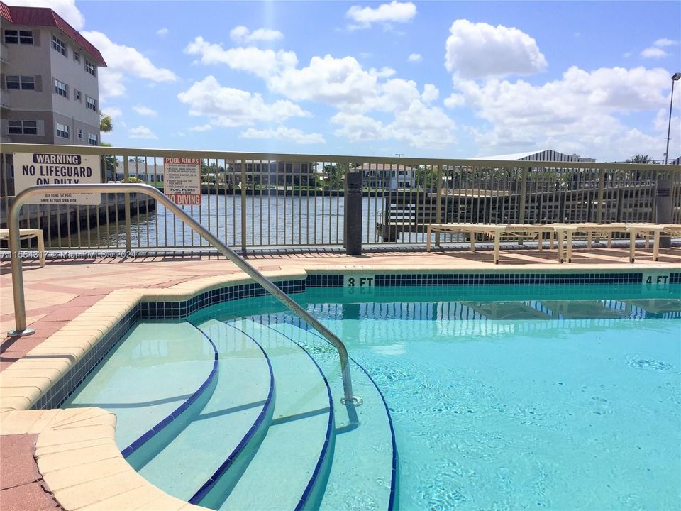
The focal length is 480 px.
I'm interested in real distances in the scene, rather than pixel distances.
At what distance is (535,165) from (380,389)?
8.24m

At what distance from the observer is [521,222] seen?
10.5 meters

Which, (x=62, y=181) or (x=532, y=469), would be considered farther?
(x=62, y=181)

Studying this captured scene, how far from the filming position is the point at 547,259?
28.2 feet

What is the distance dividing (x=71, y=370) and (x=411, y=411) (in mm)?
2155

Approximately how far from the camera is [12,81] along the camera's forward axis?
1350 inches

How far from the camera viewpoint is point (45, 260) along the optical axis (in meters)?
7.46

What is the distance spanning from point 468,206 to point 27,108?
118ft

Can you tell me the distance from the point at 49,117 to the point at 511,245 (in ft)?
119

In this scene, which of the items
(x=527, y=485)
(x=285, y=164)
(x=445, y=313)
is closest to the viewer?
(x=527, y=485)

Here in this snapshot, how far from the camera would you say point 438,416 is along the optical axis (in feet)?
10.7

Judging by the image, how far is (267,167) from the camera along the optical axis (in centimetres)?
891

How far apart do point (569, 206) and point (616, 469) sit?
369 inches

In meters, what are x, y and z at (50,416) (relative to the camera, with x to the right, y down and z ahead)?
(-1.35, 0.75, 2.24)

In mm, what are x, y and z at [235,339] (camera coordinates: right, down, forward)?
(-916, 736, 4223)

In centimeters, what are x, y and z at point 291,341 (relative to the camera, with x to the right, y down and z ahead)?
(-45, 79, 439)

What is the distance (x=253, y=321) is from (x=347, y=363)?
2211mm

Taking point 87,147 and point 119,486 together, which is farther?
point 87,147

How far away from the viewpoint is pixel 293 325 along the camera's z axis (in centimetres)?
521

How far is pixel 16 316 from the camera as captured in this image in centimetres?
341

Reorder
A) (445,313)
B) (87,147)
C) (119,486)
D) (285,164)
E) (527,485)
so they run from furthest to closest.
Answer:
(285,164) → (87,147) → (445,313) → (527,485) → (119,486)

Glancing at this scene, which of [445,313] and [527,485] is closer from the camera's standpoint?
[527,485]

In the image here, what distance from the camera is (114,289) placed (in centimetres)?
506
